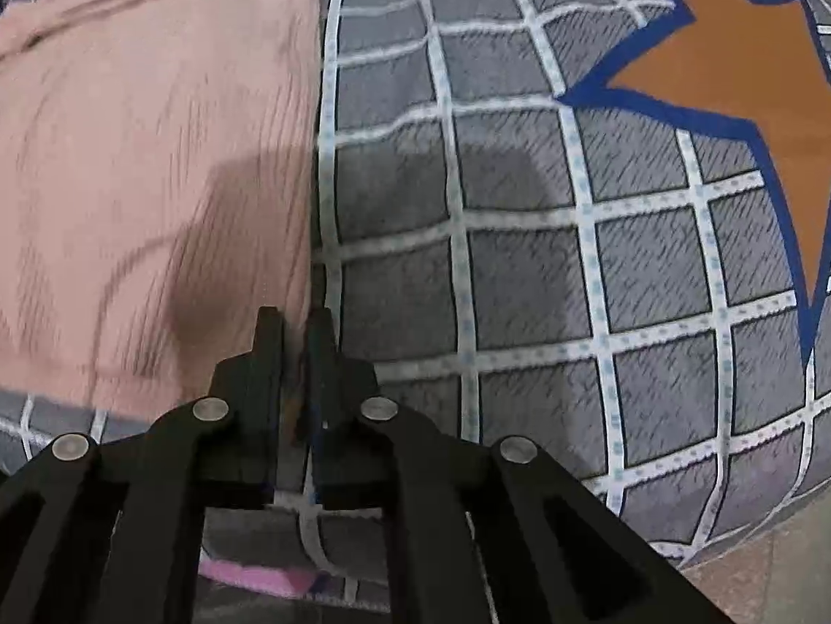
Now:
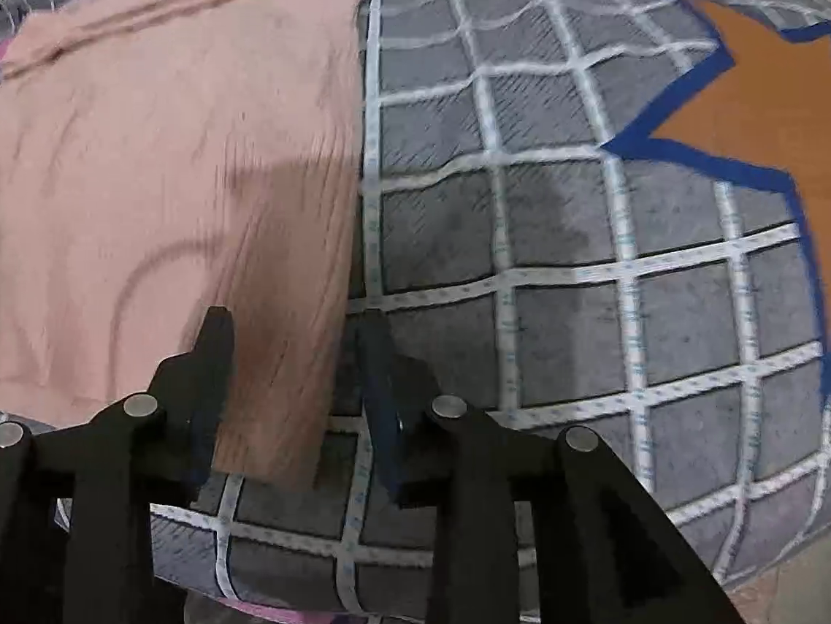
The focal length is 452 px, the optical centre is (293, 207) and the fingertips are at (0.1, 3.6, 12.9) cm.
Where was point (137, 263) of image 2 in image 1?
[106, 234]
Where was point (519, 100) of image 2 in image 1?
[473, 56]
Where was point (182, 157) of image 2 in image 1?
[149, 127]
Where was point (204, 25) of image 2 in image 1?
[175, 6]
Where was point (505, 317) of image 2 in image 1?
[460, 260]
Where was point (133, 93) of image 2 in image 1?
[104, 72]
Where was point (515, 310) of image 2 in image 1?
[470, 254]
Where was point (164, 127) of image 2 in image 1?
[132, 102]
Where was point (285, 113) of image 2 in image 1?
[247, 81]
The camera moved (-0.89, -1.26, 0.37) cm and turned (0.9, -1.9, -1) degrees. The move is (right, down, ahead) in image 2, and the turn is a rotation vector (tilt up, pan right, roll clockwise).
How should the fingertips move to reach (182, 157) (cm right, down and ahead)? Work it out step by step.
Same point in image 1: (149, 127)
Lens distortion: too large to triangulate
Estimated depth ≈ 19.3 cm
Right of the camera ≈ -4.9 cm
Down from the camera ≈ -2.2 cm
From the fingertips = (right, down, depth) − fingertips = (-4.9, -2.2, 19.3) − (0.1, 3.6, 12.9) = (-5.0, -5.8, 6.4) cm
Between the fingers? no
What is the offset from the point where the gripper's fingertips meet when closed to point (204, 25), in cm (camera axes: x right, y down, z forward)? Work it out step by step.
Same point in image 1: (175, 6)
Lens distortion: too large to triangulate
Estimated depth ≈ 26.4 cm
Right of the camera ≈ -5.6 cm
Down from the camera ≈ -11.5 cm
From the fingertips = (right, down, depth) − fingertips = (-5.6, -11.5, 26.4) − (0.1, 3.6, 12.9) = (-5.7, -15.1, 13.5) cm
Between the fingers? no
